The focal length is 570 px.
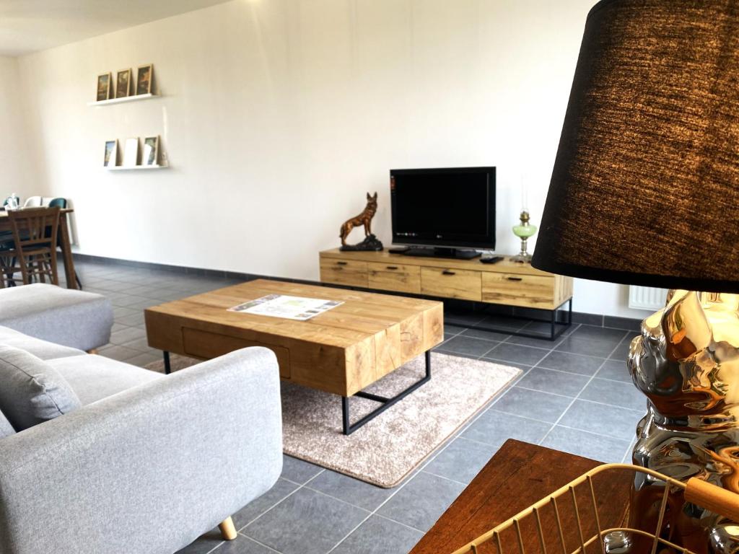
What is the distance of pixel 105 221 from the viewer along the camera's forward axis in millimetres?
7441

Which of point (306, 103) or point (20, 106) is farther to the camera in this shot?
point (20, 106)

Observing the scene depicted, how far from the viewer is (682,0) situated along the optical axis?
46cm

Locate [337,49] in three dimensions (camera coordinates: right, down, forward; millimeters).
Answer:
(-278, -1972, 4961)

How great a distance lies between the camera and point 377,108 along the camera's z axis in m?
4.83

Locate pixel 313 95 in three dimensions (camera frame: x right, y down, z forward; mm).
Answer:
(-509, -1651, 5211)

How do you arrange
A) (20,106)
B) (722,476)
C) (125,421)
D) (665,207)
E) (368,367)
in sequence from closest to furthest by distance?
(665,207) → (722,476) → (125,421) → (368,367) → (20,106)

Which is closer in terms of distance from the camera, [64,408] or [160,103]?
[64,408]

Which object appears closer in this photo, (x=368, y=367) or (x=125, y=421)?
(x=125, y=421)

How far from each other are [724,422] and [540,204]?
12.0ft

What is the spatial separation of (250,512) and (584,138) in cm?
192

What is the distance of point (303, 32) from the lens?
5145mm

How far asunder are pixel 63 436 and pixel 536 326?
3.41m

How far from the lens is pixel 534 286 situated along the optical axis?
148 inches

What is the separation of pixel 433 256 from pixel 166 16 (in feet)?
13.2

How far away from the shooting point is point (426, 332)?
2.89m

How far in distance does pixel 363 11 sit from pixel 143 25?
2948 millimetres

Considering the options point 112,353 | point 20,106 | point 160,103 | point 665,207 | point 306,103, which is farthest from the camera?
point 20,106

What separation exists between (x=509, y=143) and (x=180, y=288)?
141 inches

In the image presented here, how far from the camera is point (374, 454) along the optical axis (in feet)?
7.86

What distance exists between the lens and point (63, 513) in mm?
1328

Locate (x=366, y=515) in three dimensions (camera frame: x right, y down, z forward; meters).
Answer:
(-0.01, 0.83, 2.00)

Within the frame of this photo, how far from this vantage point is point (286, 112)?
17.8ft
